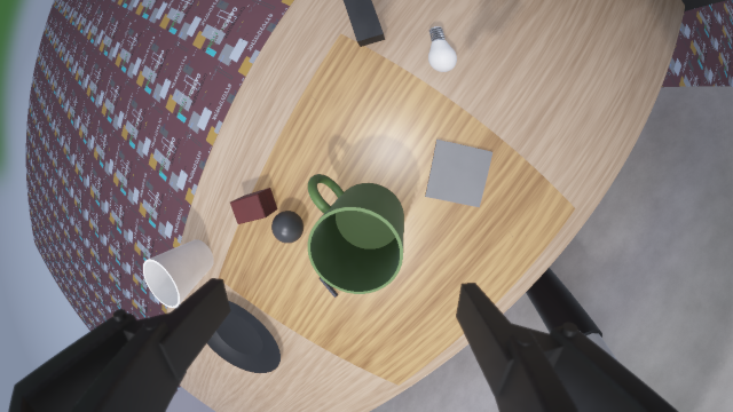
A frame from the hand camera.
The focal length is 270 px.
**Question:** Looking down from my wrist, is the ball at pixel <288, 227> off to my left? (Y/N)
**Answer:** Y

**Question:** gripper pushed 0.4 m where it points... still short of the bulb at pixel <441, 52>? (Y/N)
**Answer:** N

**Question:** How much approach distance remains between the fingertips and the tile at pixel <458, 173>?
**Answer:** I'd say 0.232 m.

